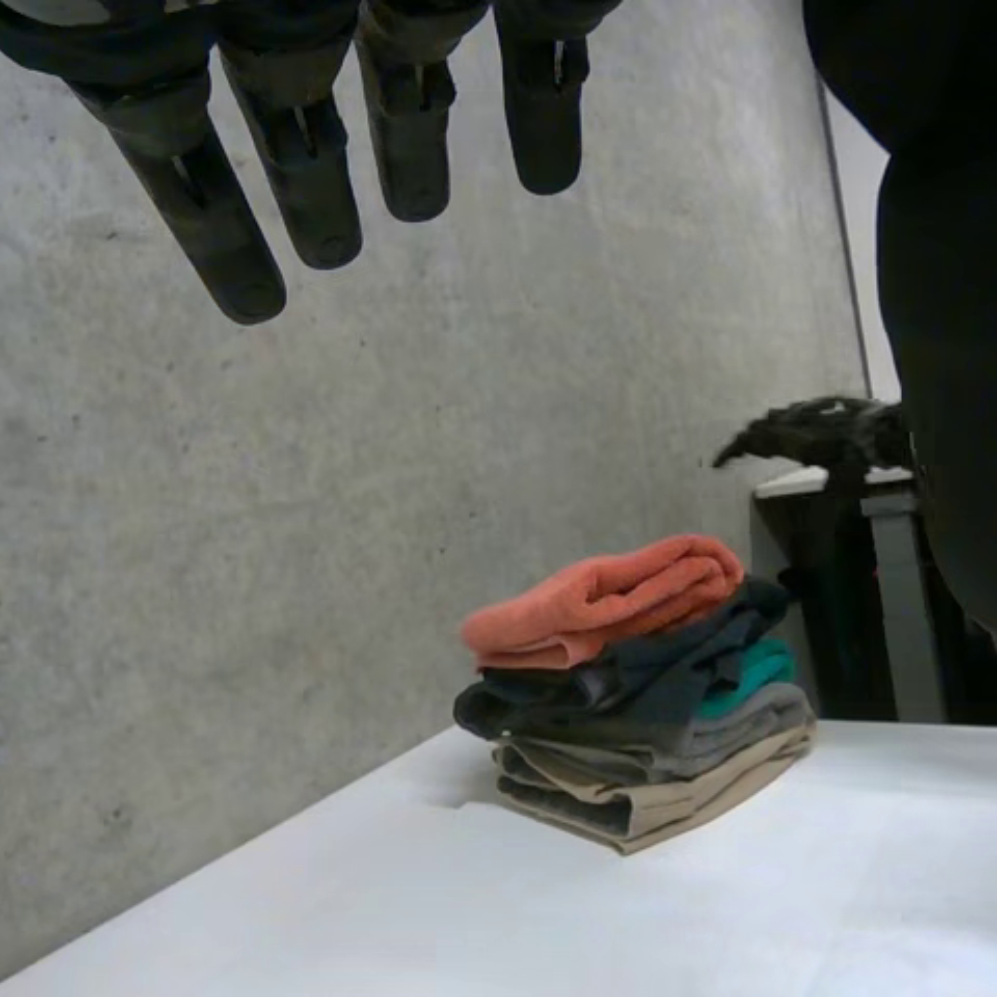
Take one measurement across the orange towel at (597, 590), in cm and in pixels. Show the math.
Physical size ≈ 6.8 cm
Edges: (586, 560), (616, 640)
Apparent size = sqrt((616 - 586)^2 + (640 - 560)^2) = 85 px
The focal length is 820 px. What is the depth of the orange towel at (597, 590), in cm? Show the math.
Depth = focal length * physical size / apparent size = 820 * 6.8 / 85 = 65.6 cm
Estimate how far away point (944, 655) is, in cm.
173.2
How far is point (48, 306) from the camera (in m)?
0.67
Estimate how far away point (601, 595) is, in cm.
63.6
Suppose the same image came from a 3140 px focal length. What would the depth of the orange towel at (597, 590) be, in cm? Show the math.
Depth = focal length * physical size / apparent size = 3140 * 6.8 / 85 = 251.2 cm
